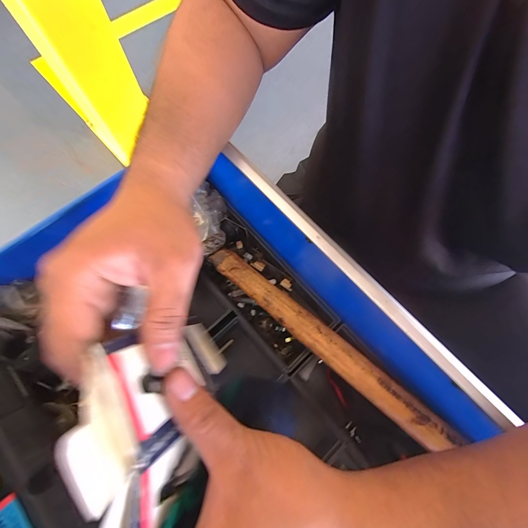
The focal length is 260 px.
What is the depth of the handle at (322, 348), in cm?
30.0
